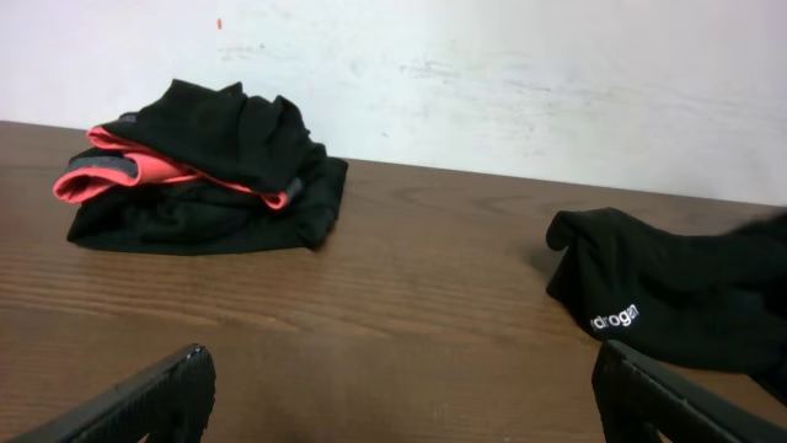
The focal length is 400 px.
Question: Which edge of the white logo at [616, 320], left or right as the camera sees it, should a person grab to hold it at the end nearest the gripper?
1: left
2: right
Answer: 1

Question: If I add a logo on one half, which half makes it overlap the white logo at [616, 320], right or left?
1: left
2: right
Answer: 2

